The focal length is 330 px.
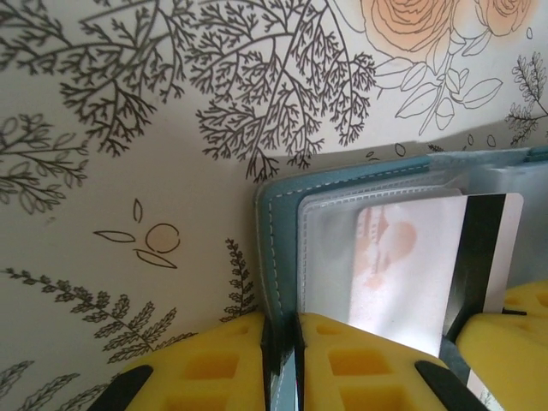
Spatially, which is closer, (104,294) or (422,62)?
(104,294)

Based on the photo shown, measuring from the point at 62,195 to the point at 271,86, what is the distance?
0.048m

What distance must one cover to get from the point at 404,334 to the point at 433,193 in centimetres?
4.7

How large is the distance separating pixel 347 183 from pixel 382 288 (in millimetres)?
34

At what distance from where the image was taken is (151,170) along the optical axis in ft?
0.223

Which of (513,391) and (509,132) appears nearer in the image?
(513,391)

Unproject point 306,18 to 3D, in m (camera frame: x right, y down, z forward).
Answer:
(0.007, -0.042, 0.074)

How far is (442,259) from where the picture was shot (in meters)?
0.105

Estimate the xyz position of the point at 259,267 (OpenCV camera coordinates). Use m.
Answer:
(-0.005, 0.016, 0.089)

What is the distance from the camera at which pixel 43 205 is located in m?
0.061

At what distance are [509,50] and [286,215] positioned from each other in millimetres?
98

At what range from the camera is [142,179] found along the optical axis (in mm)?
68

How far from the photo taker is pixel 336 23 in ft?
0.254

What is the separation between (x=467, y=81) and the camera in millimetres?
106

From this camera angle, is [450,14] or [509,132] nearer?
[450,14]

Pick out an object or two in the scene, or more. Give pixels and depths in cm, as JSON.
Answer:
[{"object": "teal card holder", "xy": [268, 224], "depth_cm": 8.0}]

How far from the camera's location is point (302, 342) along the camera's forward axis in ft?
0.242

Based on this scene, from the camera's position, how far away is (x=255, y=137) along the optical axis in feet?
0.252
